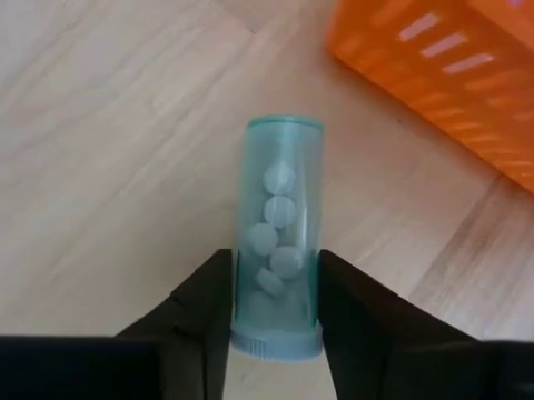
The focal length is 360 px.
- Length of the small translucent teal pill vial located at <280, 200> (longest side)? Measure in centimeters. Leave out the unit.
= 6.7
